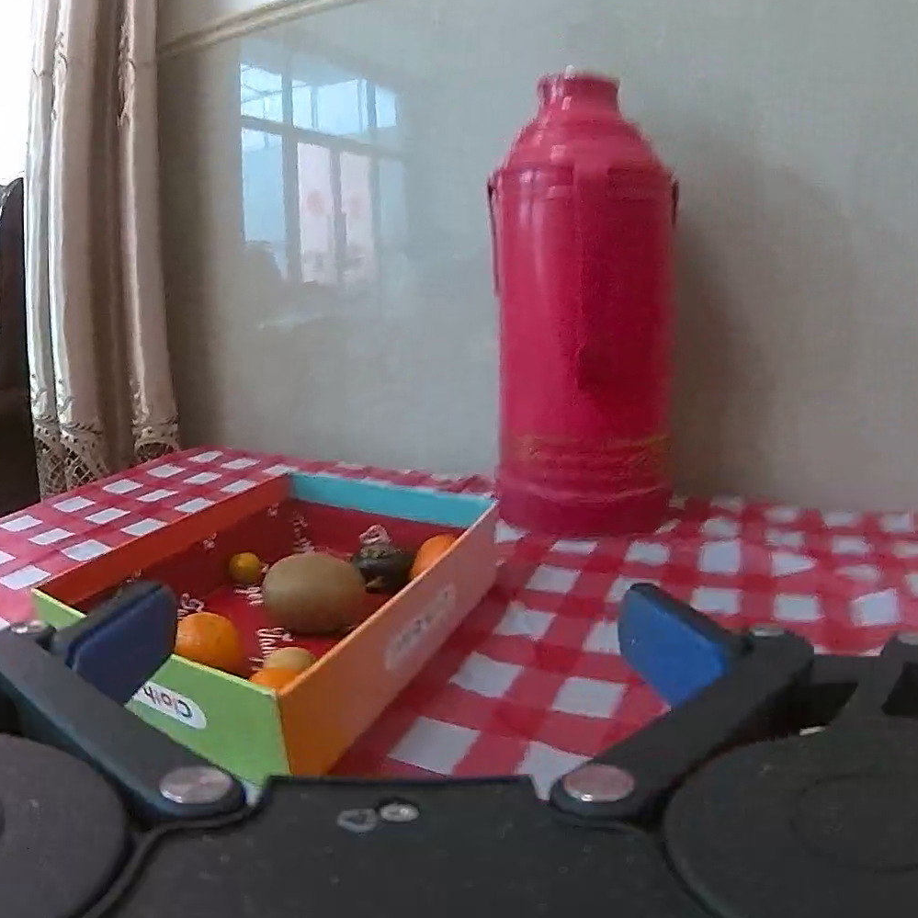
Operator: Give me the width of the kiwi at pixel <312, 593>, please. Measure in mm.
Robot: 58 millimeters or so.
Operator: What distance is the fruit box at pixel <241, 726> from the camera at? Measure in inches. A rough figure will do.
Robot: 10 inches.
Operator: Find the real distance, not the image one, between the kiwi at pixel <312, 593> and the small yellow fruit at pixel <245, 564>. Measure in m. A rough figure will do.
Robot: My estimate is 0.09 meters.
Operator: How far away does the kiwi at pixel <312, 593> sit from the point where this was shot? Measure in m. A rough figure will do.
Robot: About 0.37 meters from the camera.
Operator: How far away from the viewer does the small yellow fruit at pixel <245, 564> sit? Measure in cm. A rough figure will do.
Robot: I'd say 44 centimeters.
